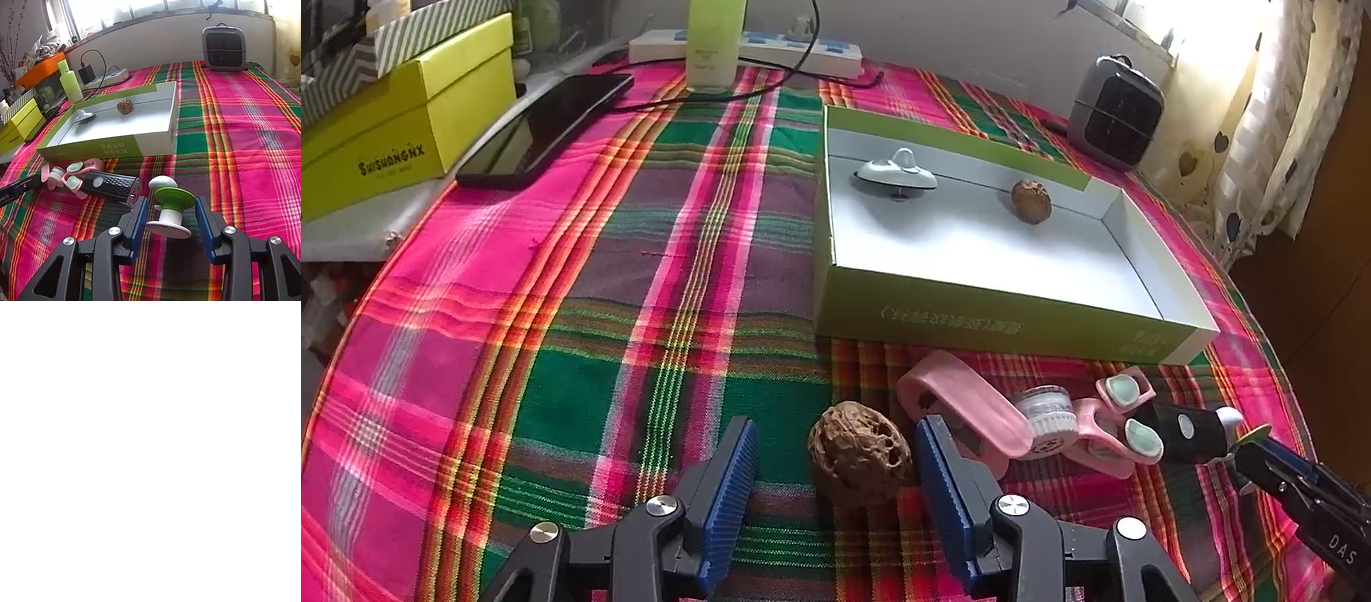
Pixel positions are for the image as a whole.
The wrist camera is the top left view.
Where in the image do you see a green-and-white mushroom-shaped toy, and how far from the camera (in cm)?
(171, 207), 10.3 cm

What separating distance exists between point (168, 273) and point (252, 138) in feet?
0.58

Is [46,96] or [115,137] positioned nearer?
[115,137]

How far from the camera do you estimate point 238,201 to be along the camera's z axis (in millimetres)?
119

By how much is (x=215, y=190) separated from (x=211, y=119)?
0.12 meters

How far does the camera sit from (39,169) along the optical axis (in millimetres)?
253

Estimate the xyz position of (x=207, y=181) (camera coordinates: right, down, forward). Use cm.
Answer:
(5.6, 3.0, 14.4)

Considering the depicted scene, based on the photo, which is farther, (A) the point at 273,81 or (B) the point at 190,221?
(A) the point at 273,81

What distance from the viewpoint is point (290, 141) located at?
14.3cm

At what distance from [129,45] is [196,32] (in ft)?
0.92

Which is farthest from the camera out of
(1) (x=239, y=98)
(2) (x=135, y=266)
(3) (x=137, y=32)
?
(3) (x=137, y=32)

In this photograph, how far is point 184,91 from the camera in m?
0.30

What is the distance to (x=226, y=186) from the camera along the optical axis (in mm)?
133

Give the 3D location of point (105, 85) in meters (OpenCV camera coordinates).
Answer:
(-0.158, -0.222, 0.489)

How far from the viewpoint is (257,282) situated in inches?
2.51

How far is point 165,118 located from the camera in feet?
0.78

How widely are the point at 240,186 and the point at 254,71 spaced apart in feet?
1.32

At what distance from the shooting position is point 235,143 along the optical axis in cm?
16.8
